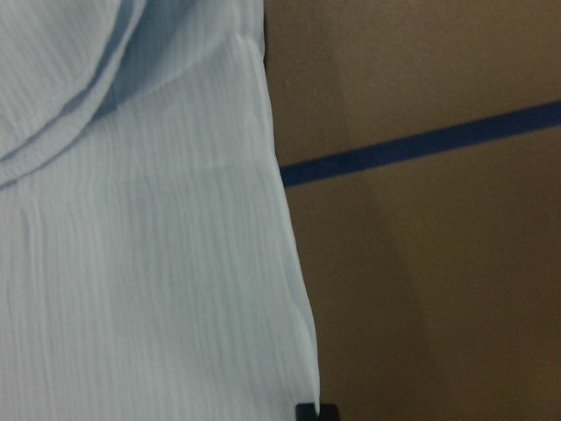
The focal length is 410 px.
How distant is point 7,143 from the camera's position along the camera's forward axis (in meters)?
0.213

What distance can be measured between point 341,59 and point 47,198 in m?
0.161

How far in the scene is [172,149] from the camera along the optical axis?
0.630 ft

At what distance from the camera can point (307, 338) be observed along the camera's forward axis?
7.01 inches

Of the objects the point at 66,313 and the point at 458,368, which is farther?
the point at 66,313

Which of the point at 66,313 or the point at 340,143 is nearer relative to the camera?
the point at 340,143

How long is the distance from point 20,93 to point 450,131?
0.697ft

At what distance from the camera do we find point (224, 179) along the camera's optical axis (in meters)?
0.186

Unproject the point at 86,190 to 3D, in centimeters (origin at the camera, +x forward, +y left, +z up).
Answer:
(20.1, 9.7, 0.9)

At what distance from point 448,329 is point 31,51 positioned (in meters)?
0.243

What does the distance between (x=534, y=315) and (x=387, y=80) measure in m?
0.118

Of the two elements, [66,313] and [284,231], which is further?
[66,313]

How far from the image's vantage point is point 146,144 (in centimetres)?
19.5

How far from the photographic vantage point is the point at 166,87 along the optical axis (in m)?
0.194

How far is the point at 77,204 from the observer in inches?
7.98

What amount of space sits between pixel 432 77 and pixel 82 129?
0.169m

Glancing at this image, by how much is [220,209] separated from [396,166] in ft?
0.267

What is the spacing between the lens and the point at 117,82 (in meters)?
0.199

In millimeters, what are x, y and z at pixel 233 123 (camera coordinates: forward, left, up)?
(186, 22, 39)

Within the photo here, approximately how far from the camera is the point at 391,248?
0.179 metres

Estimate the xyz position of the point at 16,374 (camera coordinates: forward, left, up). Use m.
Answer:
(0.212, 0.139, -0.087)
